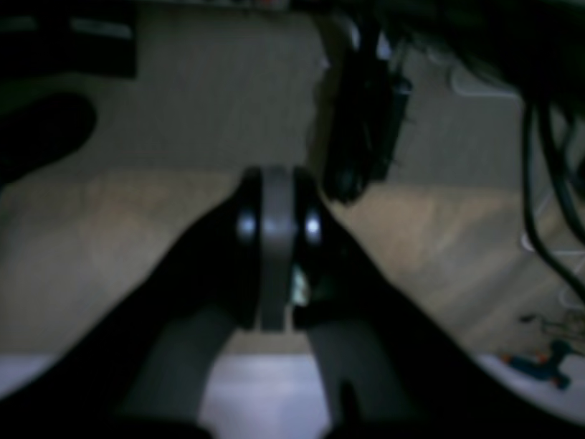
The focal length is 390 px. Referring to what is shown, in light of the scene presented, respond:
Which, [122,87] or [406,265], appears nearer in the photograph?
[122,87]

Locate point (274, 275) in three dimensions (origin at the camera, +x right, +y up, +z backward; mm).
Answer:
(-4, -13, -91)

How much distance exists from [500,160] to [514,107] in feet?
0.348

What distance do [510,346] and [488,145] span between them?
0.636 m

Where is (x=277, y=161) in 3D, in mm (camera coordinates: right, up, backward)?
(-30, 111, -748)

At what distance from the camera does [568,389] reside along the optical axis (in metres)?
1.063

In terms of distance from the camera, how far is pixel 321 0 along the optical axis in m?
0.589

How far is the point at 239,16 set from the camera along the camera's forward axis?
0.611 m

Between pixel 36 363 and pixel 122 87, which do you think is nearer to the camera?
pixel 122 87

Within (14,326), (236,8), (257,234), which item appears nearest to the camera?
(257,234)

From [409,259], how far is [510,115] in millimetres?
355

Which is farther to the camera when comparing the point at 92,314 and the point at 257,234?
the point at 92,314

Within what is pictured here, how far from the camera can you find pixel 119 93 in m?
0.652

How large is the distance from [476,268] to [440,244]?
0.129m

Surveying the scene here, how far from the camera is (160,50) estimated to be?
2.046 ft

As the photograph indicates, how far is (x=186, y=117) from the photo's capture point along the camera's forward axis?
0.685 metres

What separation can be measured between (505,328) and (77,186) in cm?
109.7

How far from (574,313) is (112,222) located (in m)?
1.168

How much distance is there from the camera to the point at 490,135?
0.766m

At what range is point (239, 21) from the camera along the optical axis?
2.016 feet

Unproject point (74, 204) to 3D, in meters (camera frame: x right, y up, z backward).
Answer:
(-0.436, 0.029, -0.749)

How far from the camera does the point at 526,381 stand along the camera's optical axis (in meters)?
1.061

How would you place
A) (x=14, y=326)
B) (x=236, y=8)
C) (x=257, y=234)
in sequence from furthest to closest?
(x=14, y=326)
(x=236, y=8)
(x=257, y=234)
